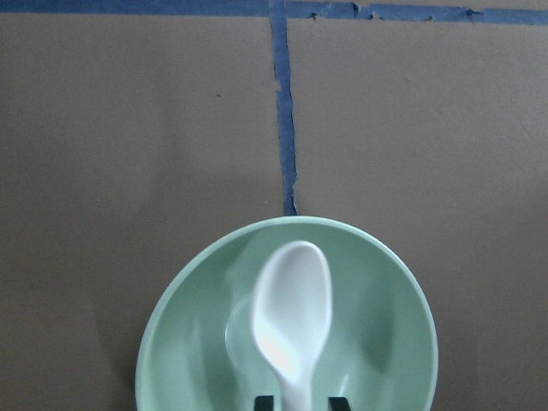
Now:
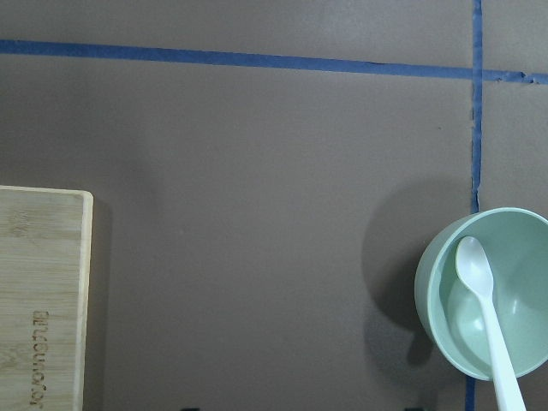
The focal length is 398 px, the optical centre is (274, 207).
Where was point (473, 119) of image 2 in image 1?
[277, 79]
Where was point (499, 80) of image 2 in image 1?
[316, 16]
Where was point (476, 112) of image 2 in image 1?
[281, 68]
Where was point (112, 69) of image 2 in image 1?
out of view
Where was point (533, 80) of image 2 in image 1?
[372, 15]
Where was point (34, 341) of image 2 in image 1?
out of view
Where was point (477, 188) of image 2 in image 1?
[292, 187]
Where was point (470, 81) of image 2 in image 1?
[266, 20]
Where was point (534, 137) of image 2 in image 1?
[382, 102]
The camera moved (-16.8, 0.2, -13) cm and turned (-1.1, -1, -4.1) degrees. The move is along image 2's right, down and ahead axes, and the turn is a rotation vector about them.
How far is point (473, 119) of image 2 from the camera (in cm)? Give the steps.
Same point in image 1: (277, 79)
Lens distortion: small
Without the rotation = (277, 79) rotated by (1.1, 1, 4.1) degrees = (293, 71)
Disparity in x = 293 - 473 = -180 px
Pixels from centre = 293 - 274 = 19 px
Depth = (focal length * move right - pixels from centre * move ahead) / disparity = (398 * (-16.8) - 19 * (-13)) / (-180) = (-6686.4 - (-247)) / (-180) = -6439.4 / (-180) = 35.8 cm
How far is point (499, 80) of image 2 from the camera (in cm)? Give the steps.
Same point in image 1: (316, 16)
Lens distortion: small
Without the rotation = (316, 16) rotated by (1.1, 1, 4.1) degrees = (337, 10)
Disparity in x = 337 - 499 = -162 px
Pixels from centre = 337 - 274 = 63 px
Depth = (focal length * move right - pixels from centre * move ahead) / disparity = (398 * (-16.8) - 63 * (-13)) / (-162) = (-6686.4 - (-819)) / (-162) = -5867.4 / (-162) = 36.2 cm
